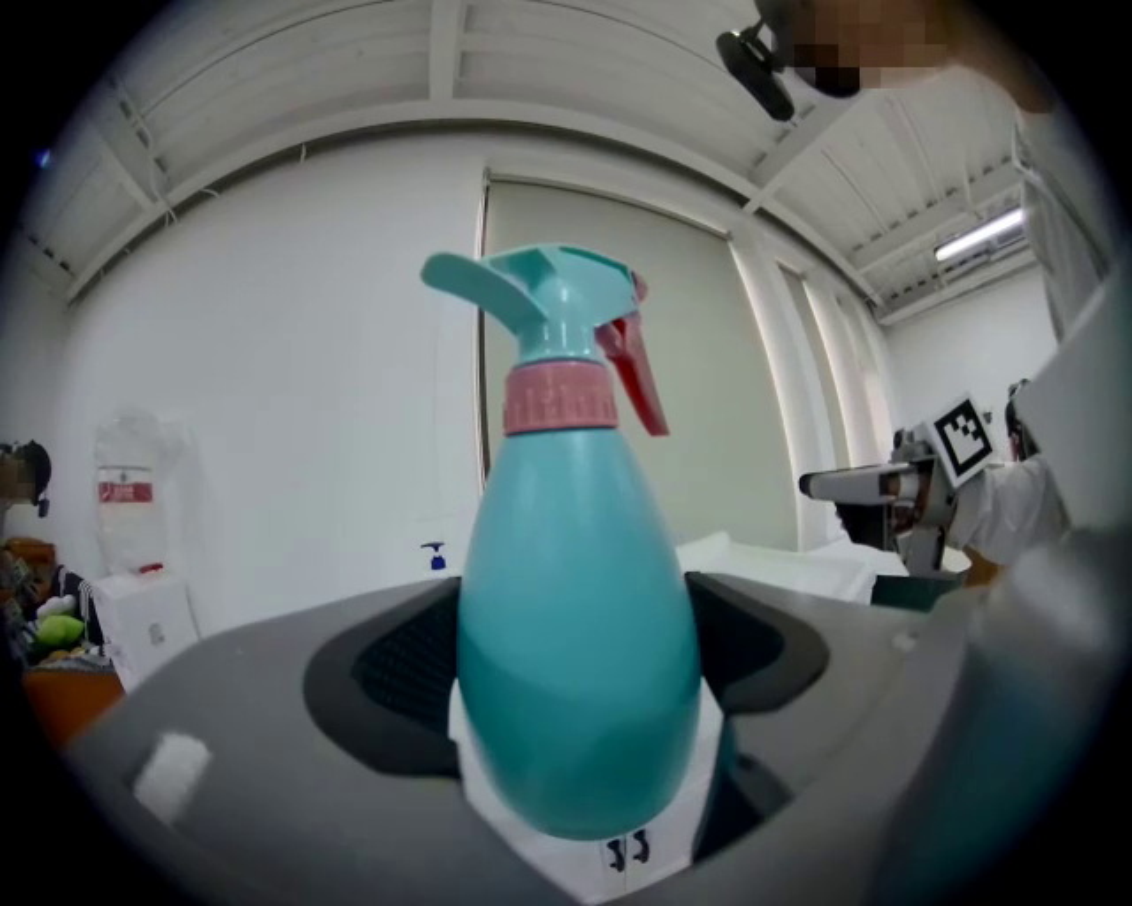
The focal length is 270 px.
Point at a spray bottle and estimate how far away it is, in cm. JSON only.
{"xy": [572, 602], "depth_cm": 5.3}
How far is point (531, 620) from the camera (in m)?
0.054
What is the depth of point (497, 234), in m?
0.894
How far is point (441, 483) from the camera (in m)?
0.583
